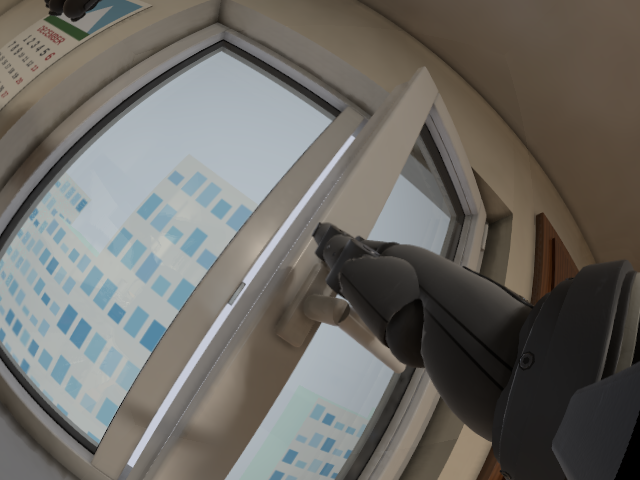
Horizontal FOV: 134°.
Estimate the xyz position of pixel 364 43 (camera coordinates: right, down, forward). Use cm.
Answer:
(11.6, -51.2, 57.8)

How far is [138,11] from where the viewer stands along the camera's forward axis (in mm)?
362

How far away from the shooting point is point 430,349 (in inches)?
2.63

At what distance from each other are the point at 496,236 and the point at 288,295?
623 mm

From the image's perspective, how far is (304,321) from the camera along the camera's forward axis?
212 mm

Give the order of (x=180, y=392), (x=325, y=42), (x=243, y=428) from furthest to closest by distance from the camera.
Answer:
1. (x=325, y=42)
2. (x=180, y=392)
3. (x=243, y=428)

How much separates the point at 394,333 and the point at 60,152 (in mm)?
609

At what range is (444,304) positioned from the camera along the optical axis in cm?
7.0

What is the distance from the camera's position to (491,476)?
311mm

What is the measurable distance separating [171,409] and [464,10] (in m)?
1.118

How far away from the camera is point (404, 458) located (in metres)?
0.362

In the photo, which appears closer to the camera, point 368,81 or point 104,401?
point 368,81

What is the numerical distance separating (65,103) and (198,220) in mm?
15402

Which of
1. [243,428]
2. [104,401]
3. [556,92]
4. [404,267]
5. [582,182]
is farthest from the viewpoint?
[104,401]

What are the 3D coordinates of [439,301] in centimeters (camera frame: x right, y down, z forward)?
(3.5, 1.8, 7.3)

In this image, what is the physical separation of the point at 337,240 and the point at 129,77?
1.977 feet

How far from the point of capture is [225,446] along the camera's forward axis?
6.57 inches

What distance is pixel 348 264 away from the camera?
0.114 meters

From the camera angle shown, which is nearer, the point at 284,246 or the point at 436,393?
the point at 284,246

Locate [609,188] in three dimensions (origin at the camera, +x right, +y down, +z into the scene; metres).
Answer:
(1.172, -0.208, 0.643)

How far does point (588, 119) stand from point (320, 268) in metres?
1.078

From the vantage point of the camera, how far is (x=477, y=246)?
1.840 ft

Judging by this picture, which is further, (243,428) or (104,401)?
(104,401)
